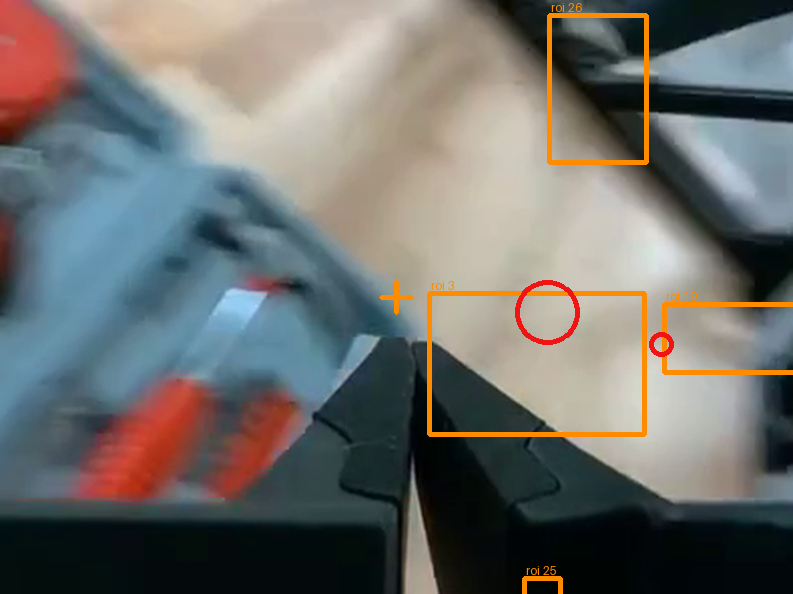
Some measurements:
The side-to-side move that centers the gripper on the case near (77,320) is 3.9 inches left.
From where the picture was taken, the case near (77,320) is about 8.6 inches away.
